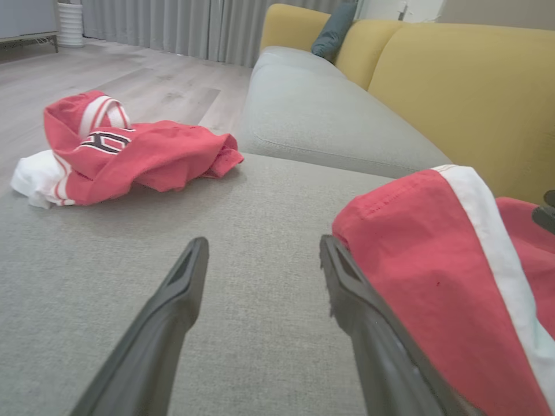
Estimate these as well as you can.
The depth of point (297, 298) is 220 mm.
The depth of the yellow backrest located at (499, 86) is 707 mm.
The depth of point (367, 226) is 226 mm.
